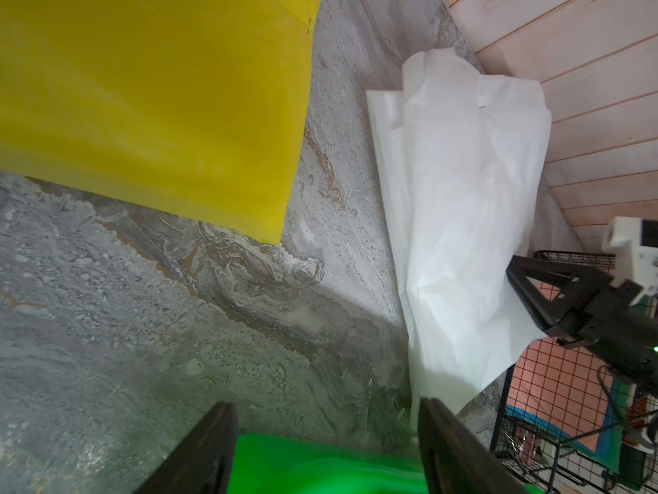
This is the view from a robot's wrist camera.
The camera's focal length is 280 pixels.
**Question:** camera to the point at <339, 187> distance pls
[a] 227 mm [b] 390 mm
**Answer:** a

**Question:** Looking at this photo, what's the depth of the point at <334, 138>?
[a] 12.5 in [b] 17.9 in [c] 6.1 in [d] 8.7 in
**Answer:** d

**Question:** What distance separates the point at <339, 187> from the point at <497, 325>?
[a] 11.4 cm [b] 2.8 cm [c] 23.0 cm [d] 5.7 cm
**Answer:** c

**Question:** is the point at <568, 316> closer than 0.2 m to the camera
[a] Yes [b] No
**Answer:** b

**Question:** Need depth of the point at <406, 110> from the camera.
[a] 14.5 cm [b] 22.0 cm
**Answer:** b

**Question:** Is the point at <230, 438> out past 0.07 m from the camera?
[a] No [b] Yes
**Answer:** b

